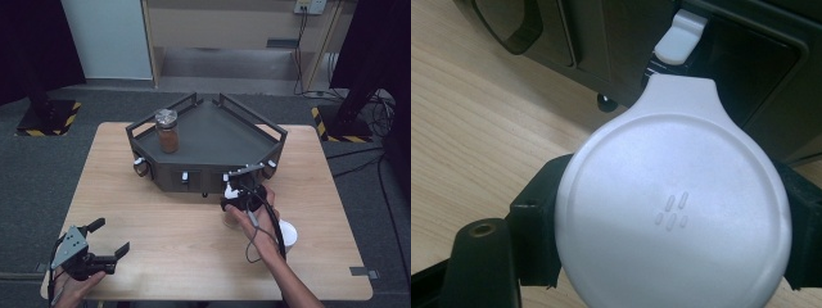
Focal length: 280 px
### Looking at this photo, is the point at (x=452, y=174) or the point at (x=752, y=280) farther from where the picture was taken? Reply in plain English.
The point at (x=452, y=174), it's more distant.

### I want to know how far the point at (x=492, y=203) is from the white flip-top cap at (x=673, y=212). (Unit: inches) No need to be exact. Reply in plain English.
Straight line: 10 inches.

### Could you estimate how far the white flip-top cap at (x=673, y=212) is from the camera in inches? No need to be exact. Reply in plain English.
I'd estimate 3 inches.

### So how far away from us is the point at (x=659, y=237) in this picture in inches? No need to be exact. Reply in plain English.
The depth is 3 inches.

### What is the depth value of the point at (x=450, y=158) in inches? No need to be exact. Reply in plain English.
12 inches from the camera.

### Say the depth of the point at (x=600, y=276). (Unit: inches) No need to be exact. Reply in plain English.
It's about 3 inches away.

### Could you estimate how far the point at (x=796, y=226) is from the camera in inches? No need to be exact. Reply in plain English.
The point at (x=796, y=226) sits about 3 inches away.

